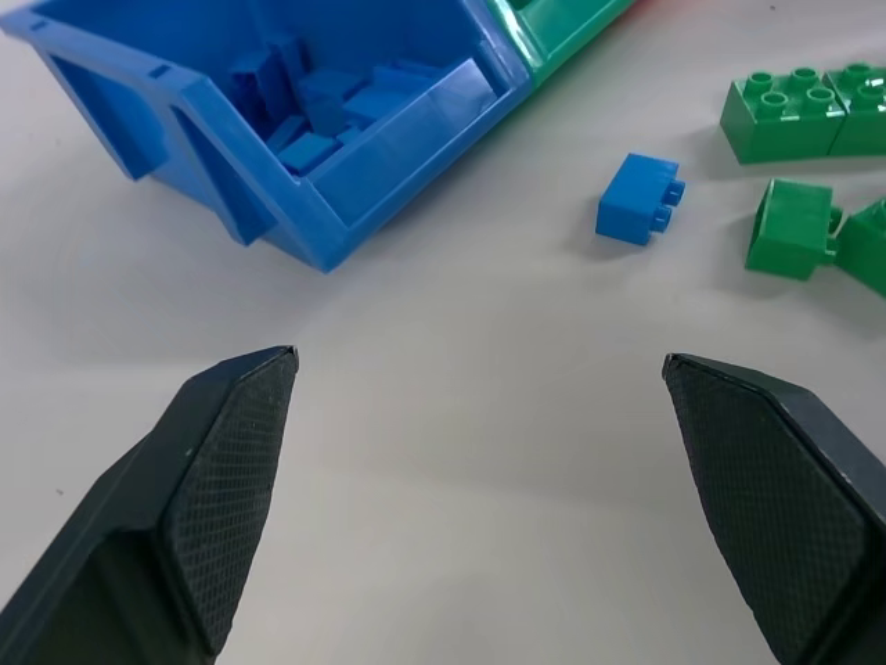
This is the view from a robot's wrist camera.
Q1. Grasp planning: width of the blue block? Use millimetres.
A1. About 24 mm

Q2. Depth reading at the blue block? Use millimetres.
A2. About 192 mm

